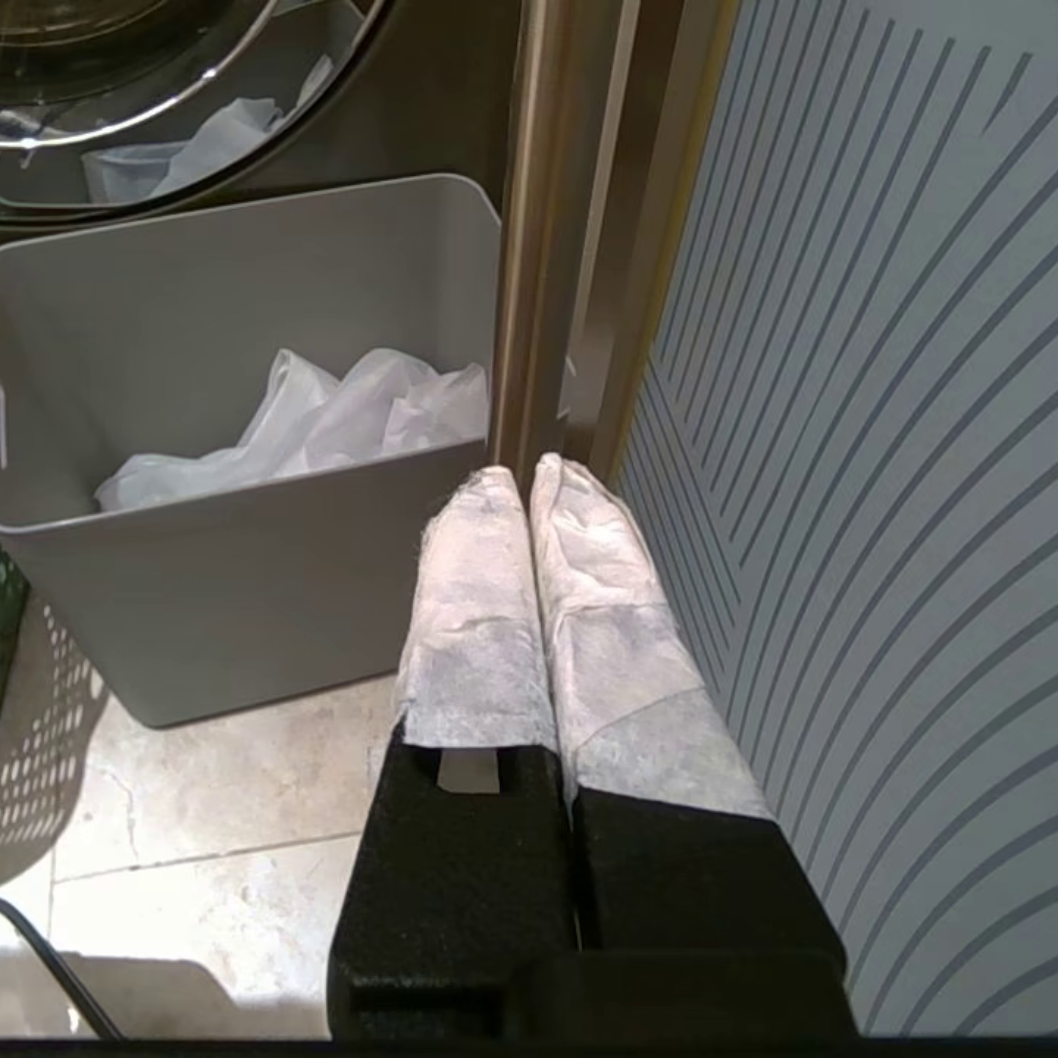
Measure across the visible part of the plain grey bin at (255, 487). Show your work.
Actual size ≈ 36.8 cm
Edges: (211, 210), (289, 693)
Size in pixels = √((289 - 211)² + (693 - 210)²) = 489 px
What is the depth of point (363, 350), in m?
0.81
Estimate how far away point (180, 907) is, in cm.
68.4
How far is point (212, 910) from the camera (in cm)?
68.4
